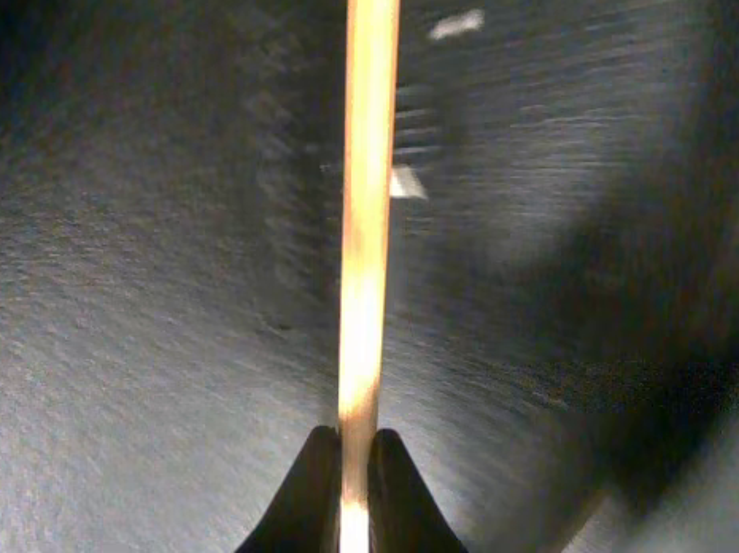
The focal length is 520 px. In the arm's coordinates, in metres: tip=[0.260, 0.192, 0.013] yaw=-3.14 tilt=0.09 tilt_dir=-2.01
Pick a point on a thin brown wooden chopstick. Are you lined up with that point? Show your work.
Thin brown wooden chopstick: at (369, 220)
Spot straight below the gripper: (351, 455)
Offset right in the image ≈ 0.003 m
Offset up in the image ≈ 0.043 m
Image right, in the arm's axes = (cos(yaw), sin(yaw)) = (cos(-3.14), sin(-3.14)) = (-1.000, -0.002)
Image up, in the arm's axes = (-sin(yaw), cos(yaw)) = (0.002, -1.000)
Move = offset right * image right + offset up * image up = 0.003 * (-1.000, -0.002) + 0.043 * (0.002, -1.000) = (-0.003, -0.043) m
New position = tip + move = (0.260, 0.192) + (-0.003, -0.043) = (0.257, 0.149) m
Distance to move = sqrt((-0.003)^2 + (-0.043)^2) = 0.043 m
Lined up (within 0.02 m)? 0.043 >= 0.02, so no
